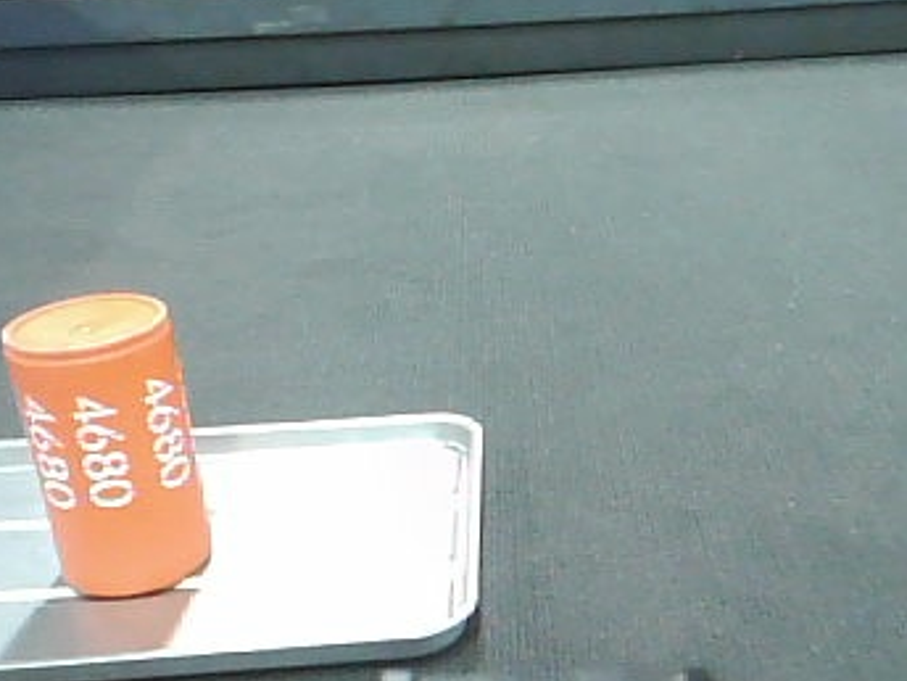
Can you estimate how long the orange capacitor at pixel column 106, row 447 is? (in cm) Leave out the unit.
9.2
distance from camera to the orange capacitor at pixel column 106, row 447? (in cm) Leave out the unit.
37.6
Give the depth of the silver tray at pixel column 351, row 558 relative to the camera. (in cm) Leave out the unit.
41.0
